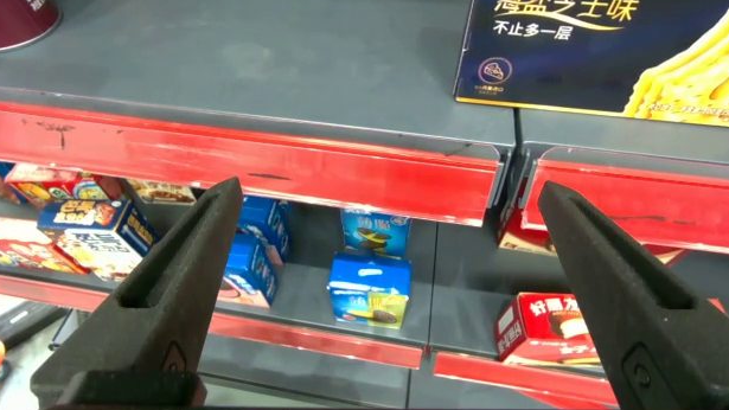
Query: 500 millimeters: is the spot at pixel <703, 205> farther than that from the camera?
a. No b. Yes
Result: a.
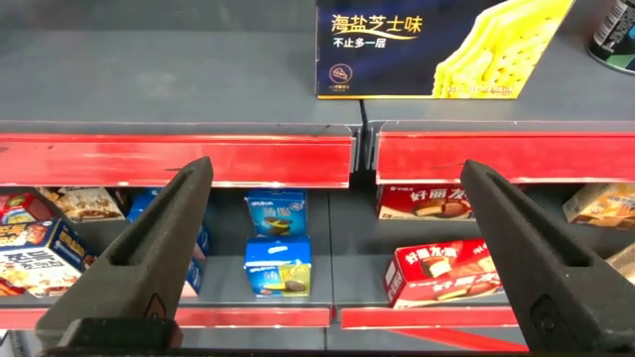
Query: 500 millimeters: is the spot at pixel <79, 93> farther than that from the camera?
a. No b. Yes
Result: a.
